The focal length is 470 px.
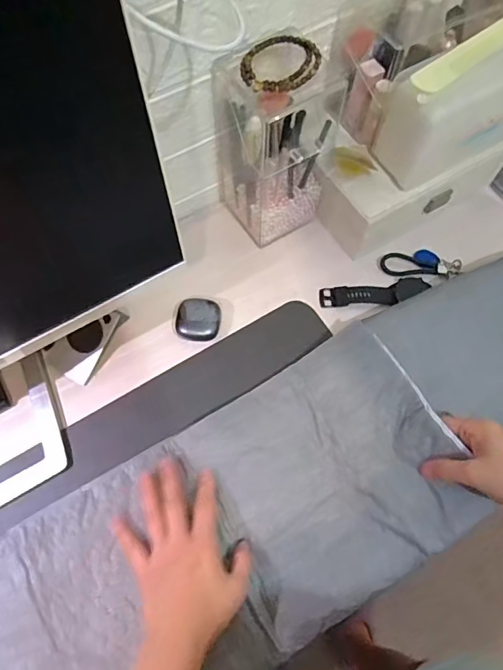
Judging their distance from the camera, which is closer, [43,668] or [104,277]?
[43,668]

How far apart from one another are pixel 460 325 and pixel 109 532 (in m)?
0.425

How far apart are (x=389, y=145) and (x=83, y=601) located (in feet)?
1.837

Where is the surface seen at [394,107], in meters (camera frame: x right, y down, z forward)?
(0.146, -0.231, 0.481)

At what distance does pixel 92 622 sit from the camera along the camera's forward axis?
441mm

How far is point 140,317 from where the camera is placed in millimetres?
580

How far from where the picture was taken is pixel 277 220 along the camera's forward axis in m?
0.578

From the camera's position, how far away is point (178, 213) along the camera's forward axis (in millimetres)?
596

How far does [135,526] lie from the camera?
46.5cm

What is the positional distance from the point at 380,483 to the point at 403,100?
0.376 m

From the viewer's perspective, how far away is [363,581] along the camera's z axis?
1.431 feet

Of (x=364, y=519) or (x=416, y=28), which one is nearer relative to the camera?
(x=364, y=519)

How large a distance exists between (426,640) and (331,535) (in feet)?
3.170

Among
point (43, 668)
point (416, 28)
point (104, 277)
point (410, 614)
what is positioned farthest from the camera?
point (410, 614)

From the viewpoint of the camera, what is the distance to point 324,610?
43.5 centimetres

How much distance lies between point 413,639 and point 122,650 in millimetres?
1024

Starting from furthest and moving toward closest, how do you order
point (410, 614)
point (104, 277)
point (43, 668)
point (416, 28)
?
point (410, 614), point (104, 277), point (416, 28), point (43, 668)

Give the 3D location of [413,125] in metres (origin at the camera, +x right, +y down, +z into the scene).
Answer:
(0.161, -0.208, 0.470)

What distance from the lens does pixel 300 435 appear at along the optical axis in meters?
0.507

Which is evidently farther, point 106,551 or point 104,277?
point 104,277

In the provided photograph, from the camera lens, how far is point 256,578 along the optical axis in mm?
456

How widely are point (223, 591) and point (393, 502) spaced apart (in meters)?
0.179

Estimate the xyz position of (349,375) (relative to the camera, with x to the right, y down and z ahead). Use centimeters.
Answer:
(10.5, 4.4, 50.8)
